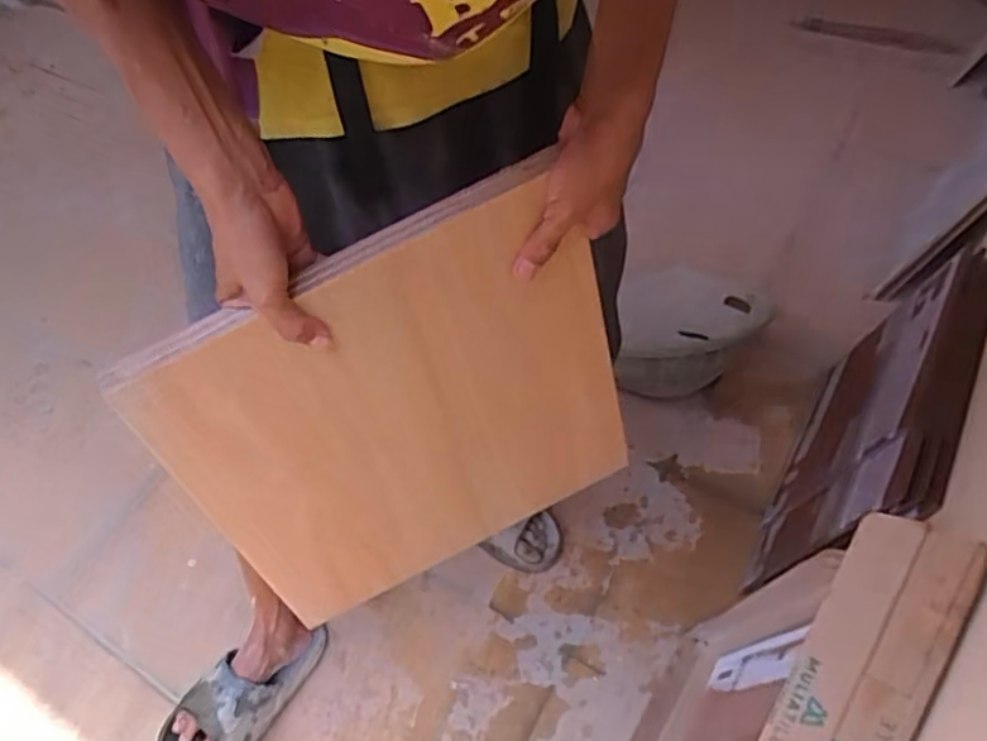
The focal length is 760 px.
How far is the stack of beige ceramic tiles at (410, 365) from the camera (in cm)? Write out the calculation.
Edges: (158, 464), (588, 247)
Actual span ≈ 43.7 cm
Span in the image = √((588 - 158)² + (464 - 247)²) = 482 px
Distance from the camera = focal length · actual span / span in the image = 760 · 43.7 / 482 = 68.9 cm
